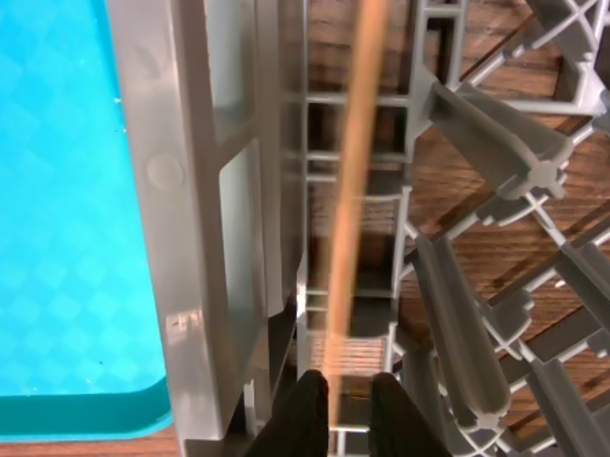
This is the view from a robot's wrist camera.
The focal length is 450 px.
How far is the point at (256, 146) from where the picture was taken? 0.101 metres
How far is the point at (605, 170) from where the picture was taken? 0.147 metres
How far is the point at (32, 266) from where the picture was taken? 0.198 metres
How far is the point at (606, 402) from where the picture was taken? 0.179 metres
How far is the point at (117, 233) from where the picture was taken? 0.187 metres
